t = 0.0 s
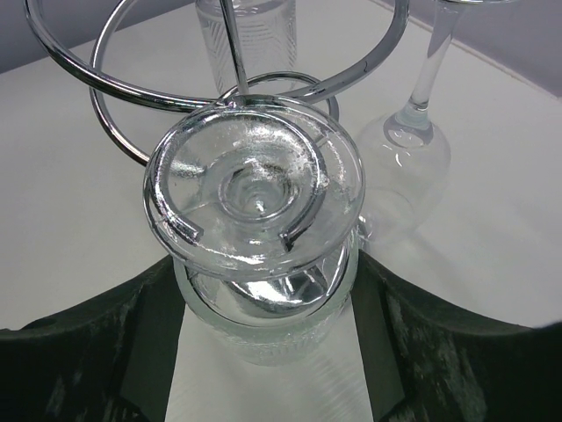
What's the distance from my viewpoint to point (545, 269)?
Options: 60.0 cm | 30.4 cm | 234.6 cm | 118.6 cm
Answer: 30.4 cm
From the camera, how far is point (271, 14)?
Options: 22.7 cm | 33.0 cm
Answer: 22.7 cm
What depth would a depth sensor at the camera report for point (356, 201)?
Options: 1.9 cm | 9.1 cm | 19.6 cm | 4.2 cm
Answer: 9.1 cm
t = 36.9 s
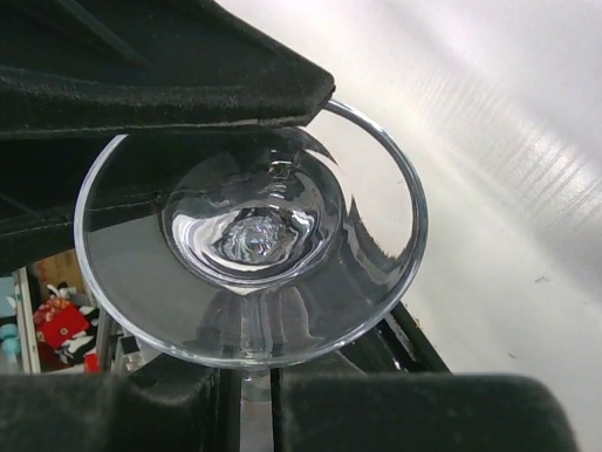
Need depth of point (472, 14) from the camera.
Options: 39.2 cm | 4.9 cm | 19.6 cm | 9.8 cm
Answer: 19.6 cm
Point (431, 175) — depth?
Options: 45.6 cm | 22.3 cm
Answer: 22.3 cm
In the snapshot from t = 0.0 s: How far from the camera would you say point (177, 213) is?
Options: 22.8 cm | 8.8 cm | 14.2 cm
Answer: 8.8 cm
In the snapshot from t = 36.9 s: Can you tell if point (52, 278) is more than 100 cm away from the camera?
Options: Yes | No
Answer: Yes
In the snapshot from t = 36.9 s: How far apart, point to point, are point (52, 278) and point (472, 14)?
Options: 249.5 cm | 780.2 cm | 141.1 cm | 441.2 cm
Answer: 249.5 cm
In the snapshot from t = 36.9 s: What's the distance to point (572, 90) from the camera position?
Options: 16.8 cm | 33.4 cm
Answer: 16.8 cm
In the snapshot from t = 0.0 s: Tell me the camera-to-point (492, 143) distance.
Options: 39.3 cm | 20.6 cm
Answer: 39.3 cm
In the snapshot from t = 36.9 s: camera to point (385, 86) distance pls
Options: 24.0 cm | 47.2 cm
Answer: 24.0 cm
